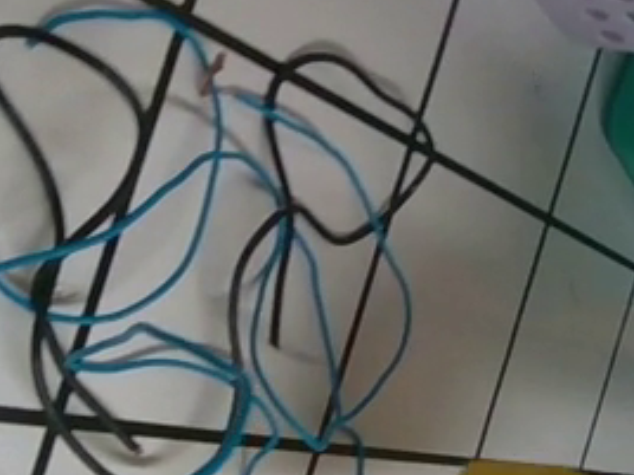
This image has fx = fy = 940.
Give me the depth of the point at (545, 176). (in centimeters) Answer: Roughly 36.3 cm.
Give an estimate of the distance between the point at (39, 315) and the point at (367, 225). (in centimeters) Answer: roughly 11.5 cm
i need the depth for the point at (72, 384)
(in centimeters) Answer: It's about 21.9 cm away.
